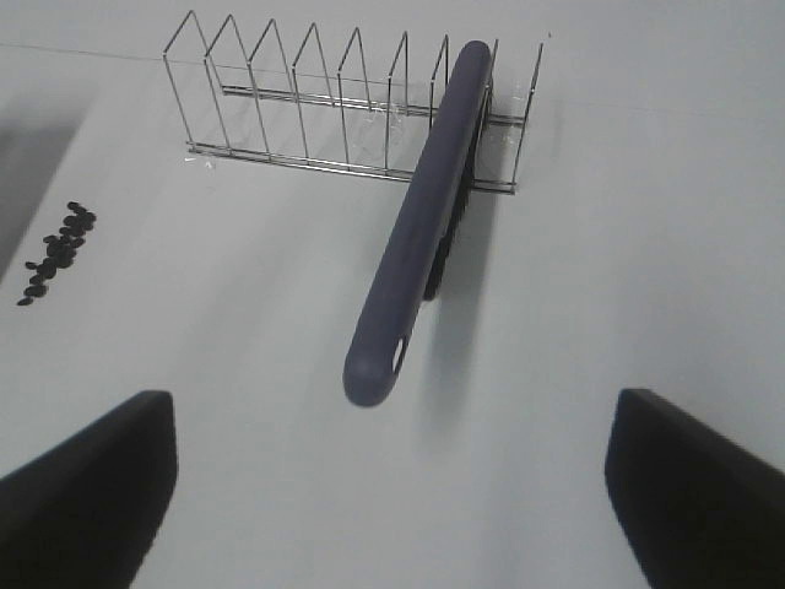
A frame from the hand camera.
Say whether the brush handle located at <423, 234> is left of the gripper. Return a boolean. false
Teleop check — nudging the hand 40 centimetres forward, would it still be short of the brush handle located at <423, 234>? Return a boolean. false
